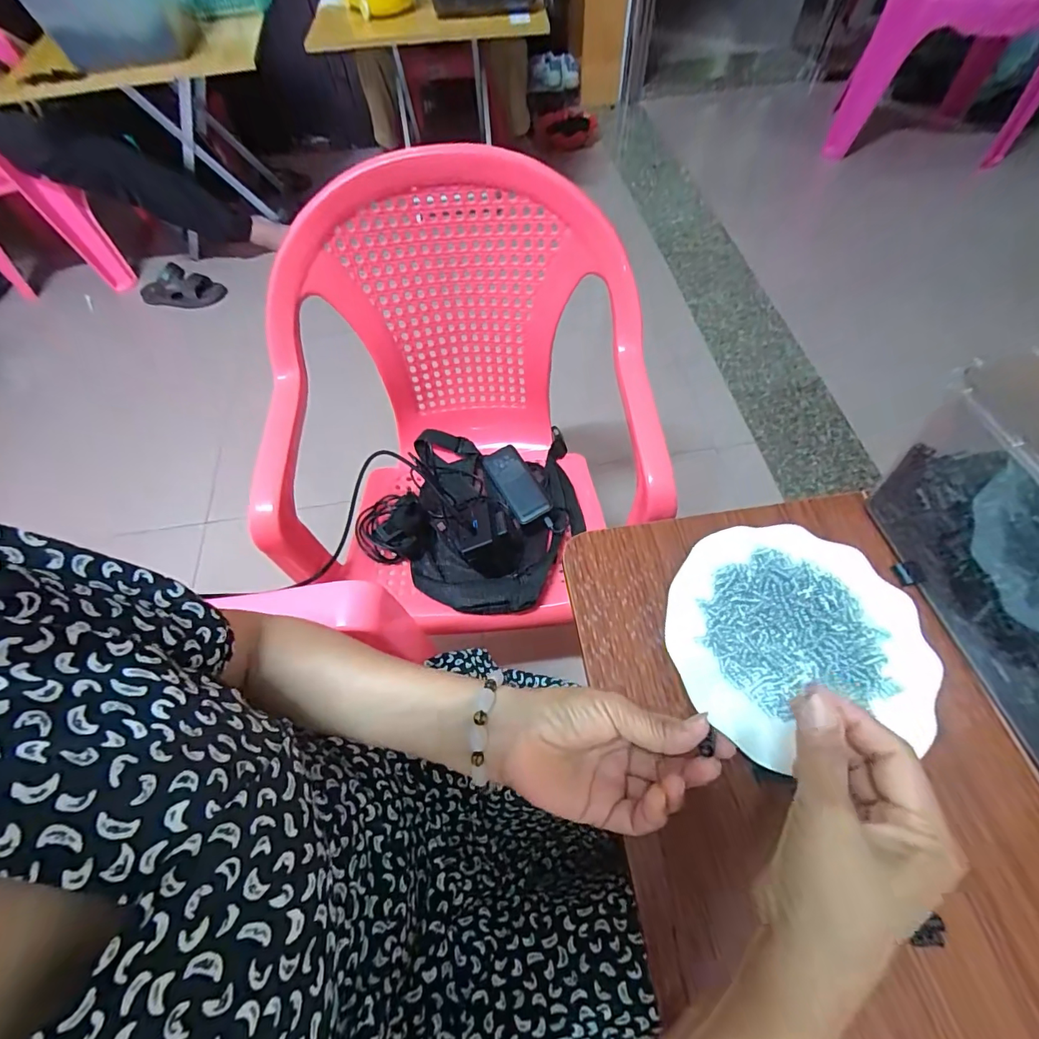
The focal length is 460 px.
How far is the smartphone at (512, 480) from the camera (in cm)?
68.8
